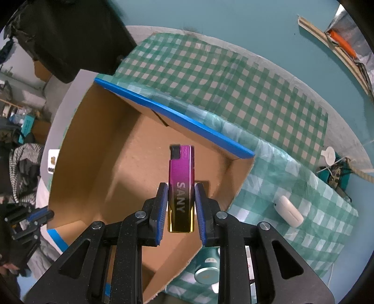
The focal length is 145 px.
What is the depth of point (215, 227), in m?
0.069
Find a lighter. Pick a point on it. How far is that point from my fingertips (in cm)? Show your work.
Where the fingertips would meet: pixel (182, 191), depth ~ 12.9 cm
Lighter: pixel (181, 187), depth ~ 11.0 cm
Ahead = object depth - fingertip depth = 11.0 - 12.9 = -1.9 cm
Right of the fingertips ~ 0.0 cm
Down from the fingertips ~ -0.8 cm
Distance = sqrt(ahead**2 + right**2 + down**2) = sqrt((-1.9)**2 + 0.0**2 + (-0.8)**2) = 2.1 cm
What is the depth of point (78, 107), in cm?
16.0
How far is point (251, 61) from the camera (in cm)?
54.0
